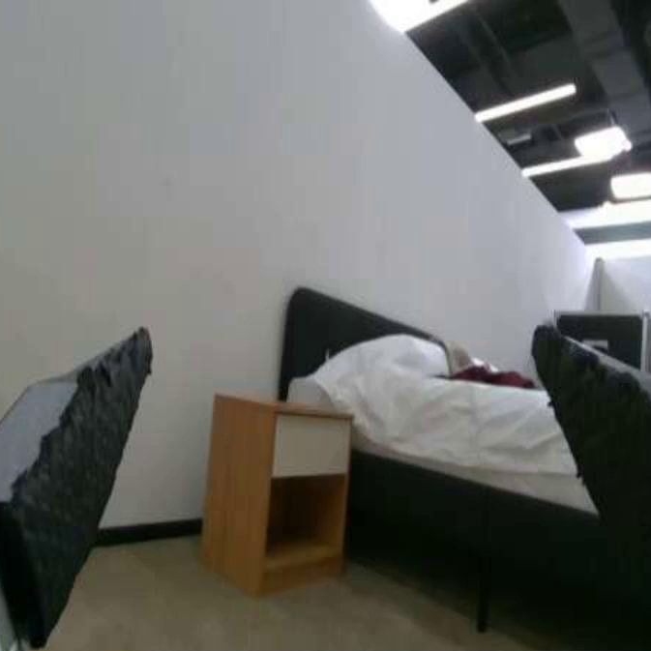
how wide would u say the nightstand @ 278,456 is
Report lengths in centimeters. 46.7
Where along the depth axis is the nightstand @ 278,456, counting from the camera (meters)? 1.380
